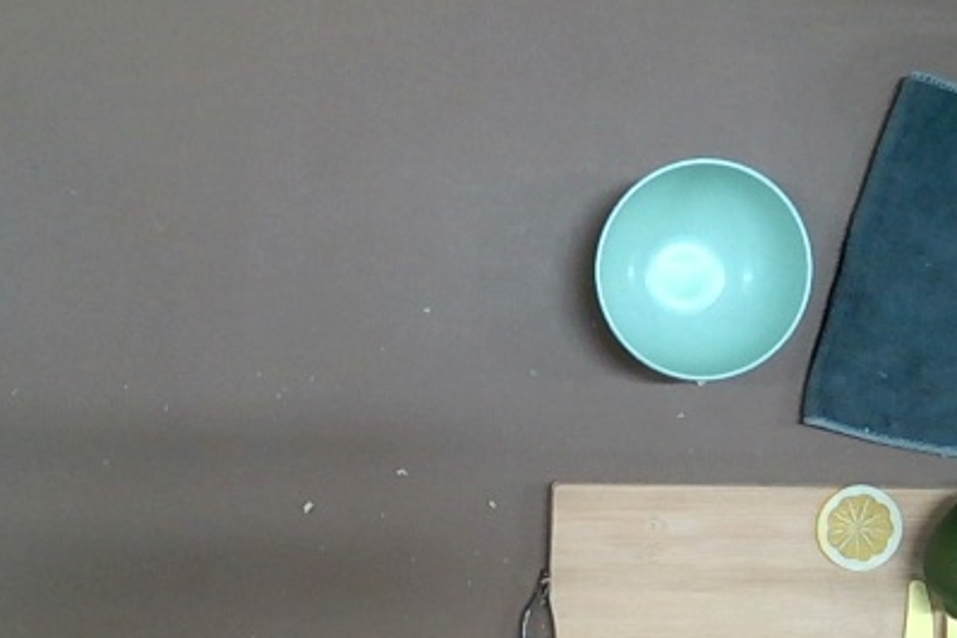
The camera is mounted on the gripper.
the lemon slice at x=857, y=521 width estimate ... 5.8 cm
